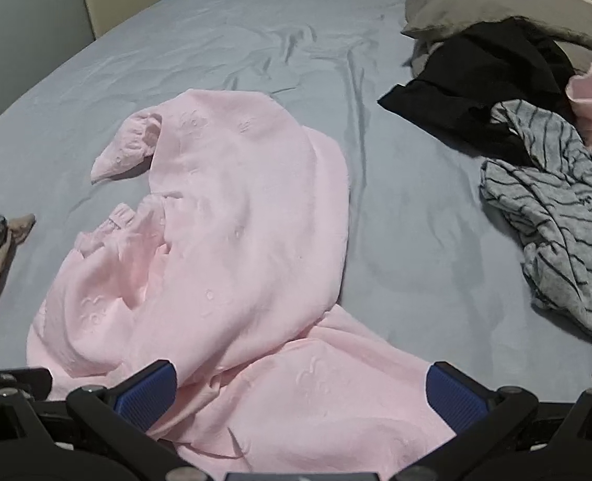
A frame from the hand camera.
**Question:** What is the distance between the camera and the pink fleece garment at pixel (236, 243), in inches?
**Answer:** Roughly 12.4 inches.

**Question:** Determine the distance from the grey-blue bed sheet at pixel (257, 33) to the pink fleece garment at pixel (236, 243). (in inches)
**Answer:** Roughly 27.8 inches.

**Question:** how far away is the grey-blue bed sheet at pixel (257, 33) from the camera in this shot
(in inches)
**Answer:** Roughly 32.5 inches.

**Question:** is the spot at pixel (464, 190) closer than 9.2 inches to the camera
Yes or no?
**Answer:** No.

